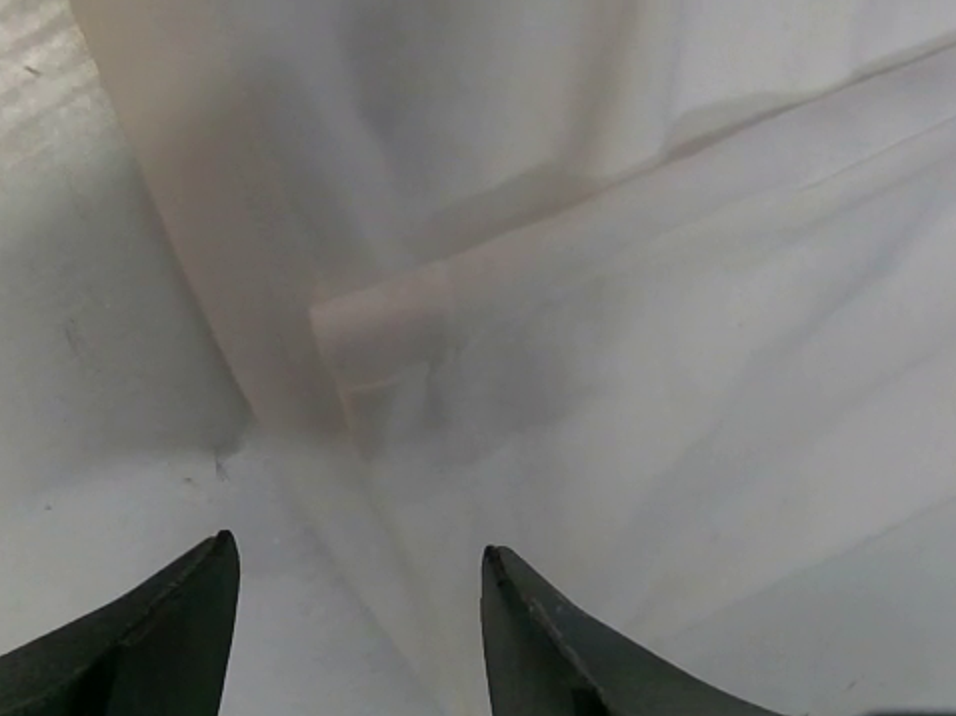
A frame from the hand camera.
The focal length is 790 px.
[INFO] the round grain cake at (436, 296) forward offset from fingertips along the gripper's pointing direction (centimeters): No round grain cake in view.
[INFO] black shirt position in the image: No black shirt in view.
